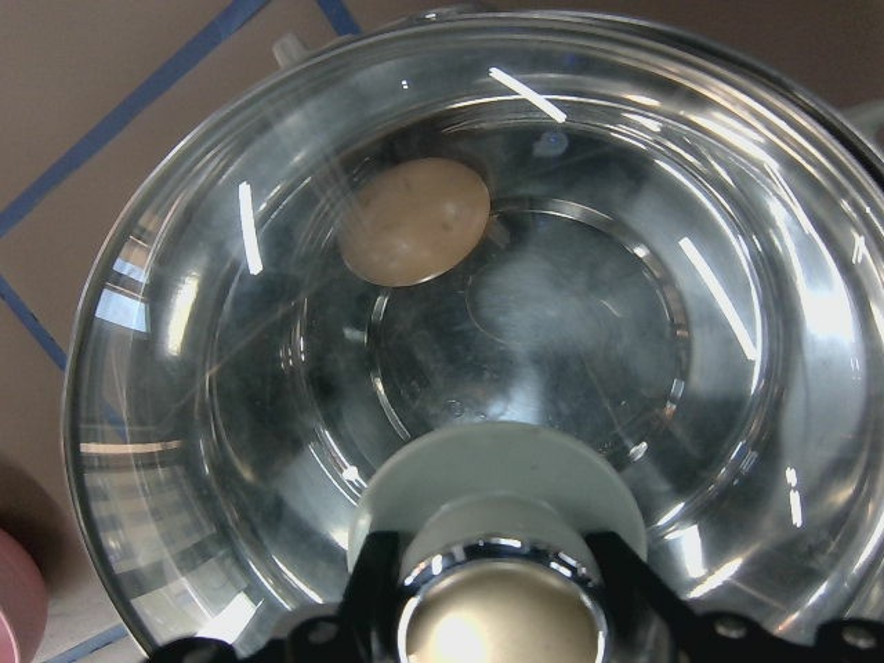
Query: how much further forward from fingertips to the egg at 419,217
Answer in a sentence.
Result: Counting only the direction the gripper points, the egg at 419,217 is ahead of the jaw tips by 76mm.
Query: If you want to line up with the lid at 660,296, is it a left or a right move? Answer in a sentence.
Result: With the gripper as reference, the lid at 660,296 sits to the right.
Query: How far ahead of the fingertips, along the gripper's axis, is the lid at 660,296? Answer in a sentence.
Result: To be level with the lid at 660,296, the gripper must still advance 106mm.
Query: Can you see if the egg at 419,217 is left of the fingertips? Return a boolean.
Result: True
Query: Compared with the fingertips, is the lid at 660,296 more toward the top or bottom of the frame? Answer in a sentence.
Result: The lid at 660,296 is closer to the top edge than the fingertips.
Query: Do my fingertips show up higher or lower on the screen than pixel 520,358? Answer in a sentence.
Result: In the image, the fingertips appear lower than pixel 520,358.
